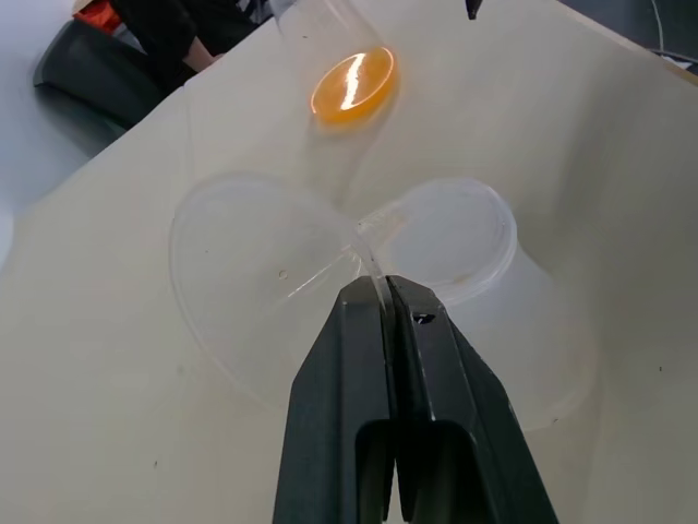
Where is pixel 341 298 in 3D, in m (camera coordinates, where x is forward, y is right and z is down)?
(0.079, -0.001, 0.006)

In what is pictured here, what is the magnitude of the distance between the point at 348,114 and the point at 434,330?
371mm

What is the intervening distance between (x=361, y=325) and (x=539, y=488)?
34mm

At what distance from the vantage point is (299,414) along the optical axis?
0.062 m

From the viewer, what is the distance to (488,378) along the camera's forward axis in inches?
2.61

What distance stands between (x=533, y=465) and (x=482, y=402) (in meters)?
0.010

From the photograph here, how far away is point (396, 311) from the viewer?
0.266ft

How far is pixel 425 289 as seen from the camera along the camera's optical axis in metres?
0.087

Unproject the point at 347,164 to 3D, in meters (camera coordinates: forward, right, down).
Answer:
(0.381, -0.001, -0.089)

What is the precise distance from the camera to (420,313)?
75 millimetres

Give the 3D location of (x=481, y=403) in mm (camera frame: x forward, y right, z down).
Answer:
(63, 19, 20)

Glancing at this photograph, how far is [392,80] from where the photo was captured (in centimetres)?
40.9

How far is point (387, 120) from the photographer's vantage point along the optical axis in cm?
38.8

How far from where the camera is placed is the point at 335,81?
1.464ft

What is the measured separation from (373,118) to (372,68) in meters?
0.064

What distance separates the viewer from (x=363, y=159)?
37.3 cm

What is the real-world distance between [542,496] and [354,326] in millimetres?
35
